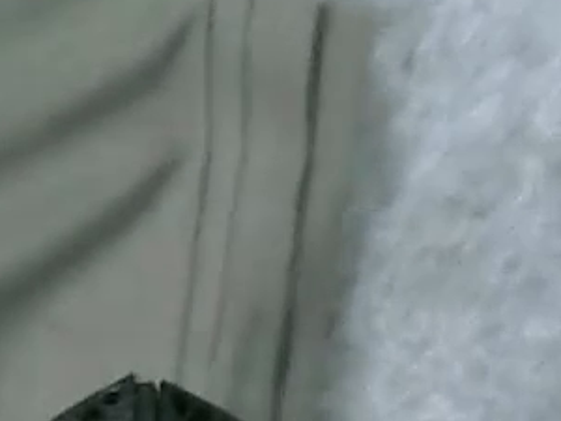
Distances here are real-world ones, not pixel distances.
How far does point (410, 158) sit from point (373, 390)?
1.99 inches

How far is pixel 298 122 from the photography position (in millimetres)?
169

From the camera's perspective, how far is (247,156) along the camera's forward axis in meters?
0.166

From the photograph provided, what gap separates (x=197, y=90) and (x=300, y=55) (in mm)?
22

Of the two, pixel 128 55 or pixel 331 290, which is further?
pixel 331 290

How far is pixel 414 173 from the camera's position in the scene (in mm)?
181

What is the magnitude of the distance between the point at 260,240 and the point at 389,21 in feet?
0.166

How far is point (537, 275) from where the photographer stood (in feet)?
0.618

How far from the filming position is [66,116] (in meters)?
0.157

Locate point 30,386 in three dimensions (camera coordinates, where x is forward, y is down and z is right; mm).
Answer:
(161, 34, -49)

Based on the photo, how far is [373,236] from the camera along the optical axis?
181mm

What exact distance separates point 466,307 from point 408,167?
0.033 meters

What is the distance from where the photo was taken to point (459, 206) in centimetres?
18.4

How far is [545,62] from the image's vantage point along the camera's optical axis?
18.3 centimetres

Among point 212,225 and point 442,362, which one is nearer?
point 212,225

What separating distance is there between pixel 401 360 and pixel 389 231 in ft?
0.094

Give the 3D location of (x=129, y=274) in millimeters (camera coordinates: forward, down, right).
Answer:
(165, 12, -30)

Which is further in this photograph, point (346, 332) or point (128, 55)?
point (346, 332)

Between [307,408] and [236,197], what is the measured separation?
0.166ft

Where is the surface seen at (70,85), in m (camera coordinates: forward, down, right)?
(0.156, -0.023, -0.039)

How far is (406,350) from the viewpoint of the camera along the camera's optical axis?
18.5 cm
